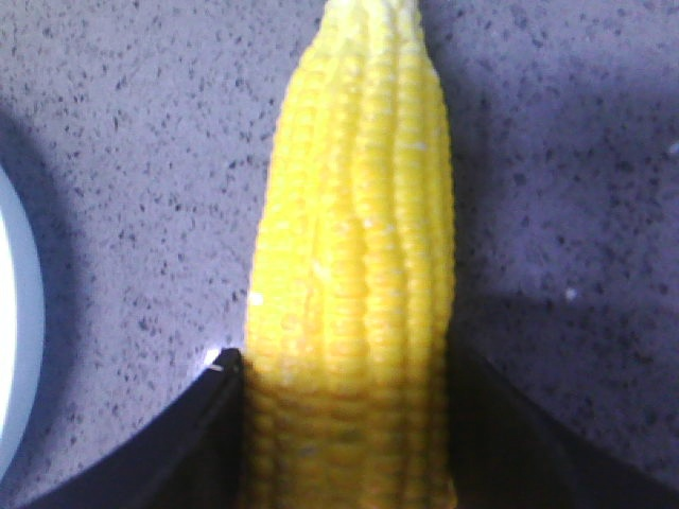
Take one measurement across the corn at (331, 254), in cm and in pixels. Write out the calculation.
Real span ≈ 4.4 cm
Endpoints: (254, 254), (453, 254)
Span in pixels = 453 - 254 = 199 px
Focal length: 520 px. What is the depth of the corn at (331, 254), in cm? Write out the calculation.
Distance from the camera = focal length * real span / span in pixels = 520 * 4.4 / 199 = 11.5 cm
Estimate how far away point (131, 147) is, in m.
0.17
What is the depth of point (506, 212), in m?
0.14
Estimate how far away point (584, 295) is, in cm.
13.2
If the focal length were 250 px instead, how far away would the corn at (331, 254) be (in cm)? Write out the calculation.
Distance from the camera = focal length * real span / span in pixels = 250 * 4.4 / 199 = 5.5 cm
